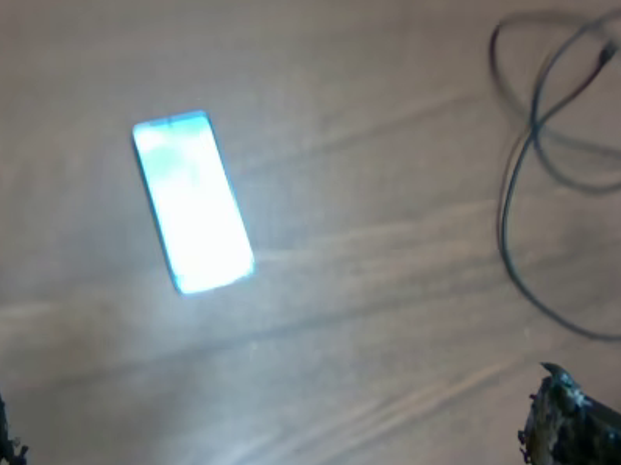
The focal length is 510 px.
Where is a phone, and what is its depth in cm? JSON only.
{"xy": [198, 220], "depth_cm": 45.9}
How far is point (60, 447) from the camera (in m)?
0.419
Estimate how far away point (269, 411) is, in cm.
45.7
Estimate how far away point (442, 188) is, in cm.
52.4
